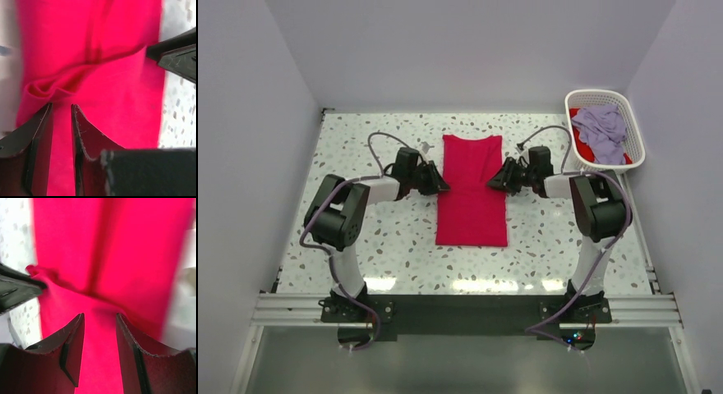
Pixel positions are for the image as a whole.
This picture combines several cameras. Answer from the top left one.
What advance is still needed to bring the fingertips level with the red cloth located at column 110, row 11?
92 millimetres
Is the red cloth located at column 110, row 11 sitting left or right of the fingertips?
right
